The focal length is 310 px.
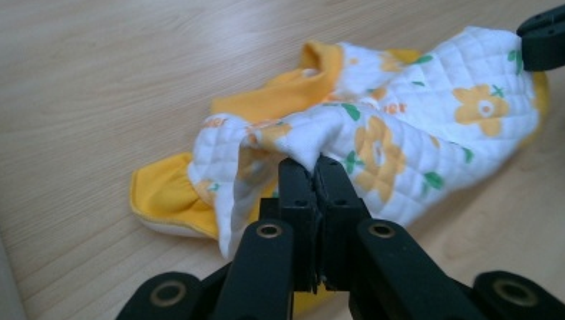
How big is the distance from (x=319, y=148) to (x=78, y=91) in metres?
0.193

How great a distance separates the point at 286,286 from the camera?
2.16 inches

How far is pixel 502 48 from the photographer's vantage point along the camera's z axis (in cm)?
17.4

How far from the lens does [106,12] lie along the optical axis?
26.6 cm

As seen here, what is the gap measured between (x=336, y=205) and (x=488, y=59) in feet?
0.504

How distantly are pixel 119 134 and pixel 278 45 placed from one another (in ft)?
0.481

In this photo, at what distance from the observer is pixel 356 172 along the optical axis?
4.76 inches

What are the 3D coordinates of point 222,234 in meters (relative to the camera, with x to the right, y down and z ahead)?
(-0.028, 0.035, 0.144)

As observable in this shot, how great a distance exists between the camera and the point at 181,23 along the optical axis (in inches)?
10.57

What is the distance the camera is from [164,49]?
9.76 inches

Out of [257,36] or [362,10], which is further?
[362,10]

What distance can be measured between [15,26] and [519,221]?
1.291ft

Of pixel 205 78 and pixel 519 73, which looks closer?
pixel 519 73

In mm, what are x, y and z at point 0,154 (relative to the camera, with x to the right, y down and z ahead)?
(-169, -3, 182)

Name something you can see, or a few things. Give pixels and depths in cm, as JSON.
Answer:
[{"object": "white cloth", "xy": [309, 145], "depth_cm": 10.9}]

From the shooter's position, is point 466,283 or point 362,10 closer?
point 466,283

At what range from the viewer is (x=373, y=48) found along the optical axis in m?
0.279

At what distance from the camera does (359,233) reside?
0.070 meters
